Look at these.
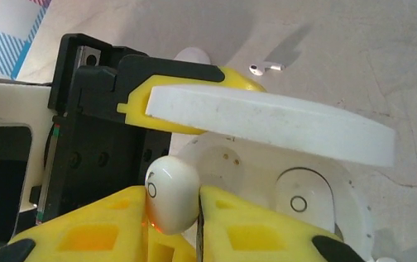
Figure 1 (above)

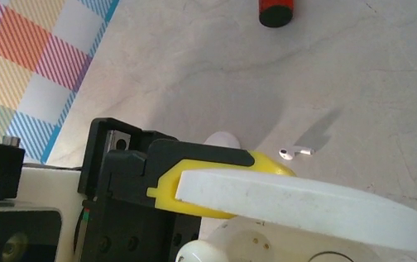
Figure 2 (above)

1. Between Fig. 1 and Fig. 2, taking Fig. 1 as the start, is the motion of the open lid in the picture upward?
No.
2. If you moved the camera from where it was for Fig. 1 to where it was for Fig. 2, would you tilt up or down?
Up.
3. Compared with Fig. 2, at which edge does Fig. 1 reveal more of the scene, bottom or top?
Bottom.
